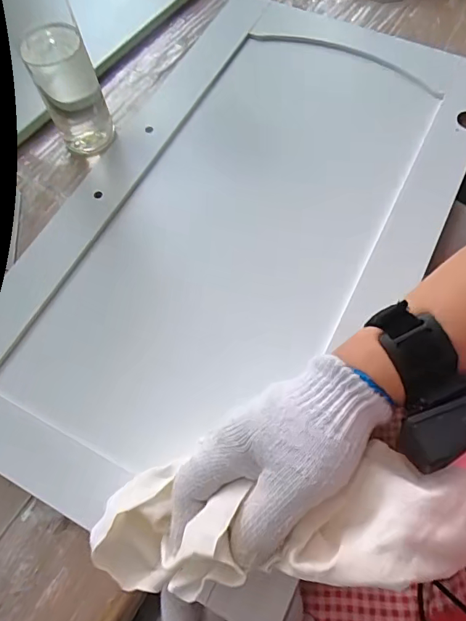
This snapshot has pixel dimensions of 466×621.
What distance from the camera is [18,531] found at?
0.336 meters

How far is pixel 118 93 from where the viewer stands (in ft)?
1.689

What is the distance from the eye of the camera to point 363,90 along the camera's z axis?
1.713 feet

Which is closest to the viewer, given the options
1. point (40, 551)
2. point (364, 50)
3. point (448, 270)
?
point (448, 270)

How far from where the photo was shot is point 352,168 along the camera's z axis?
626mm

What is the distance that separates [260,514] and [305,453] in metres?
0.042

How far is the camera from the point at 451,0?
1.820 ft

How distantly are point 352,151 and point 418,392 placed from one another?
1.421 ft

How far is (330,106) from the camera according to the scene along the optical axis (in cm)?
54.9

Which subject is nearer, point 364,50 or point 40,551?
point 40,551

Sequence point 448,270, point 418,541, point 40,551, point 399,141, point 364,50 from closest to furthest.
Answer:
point 418,541
point 448,270
point 40,551
point 364,50
point 399,141

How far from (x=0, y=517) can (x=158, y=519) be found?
0.475 ft

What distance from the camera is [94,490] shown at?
0.350 meters

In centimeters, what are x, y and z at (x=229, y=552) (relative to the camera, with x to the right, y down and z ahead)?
(-0.2, 13.5, 24.8)

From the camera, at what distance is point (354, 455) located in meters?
0.250

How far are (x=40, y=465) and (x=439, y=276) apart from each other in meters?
0.326

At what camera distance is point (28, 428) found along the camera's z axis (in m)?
0.371

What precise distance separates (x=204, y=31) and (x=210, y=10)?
39 mm

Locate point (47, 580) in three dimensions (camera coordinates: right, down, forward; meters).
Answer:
(-0.134, 0.196, 0.323)

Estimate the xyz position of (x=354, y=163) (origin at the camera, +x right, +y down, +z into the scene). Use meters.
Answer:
(0.169, -0.204, 0.619)

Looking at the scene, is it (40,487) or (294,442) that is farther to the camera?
(40,487)

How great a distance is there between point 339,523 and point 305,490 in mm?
38

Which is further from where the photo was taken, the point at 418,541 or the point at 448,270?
the point at 448,270
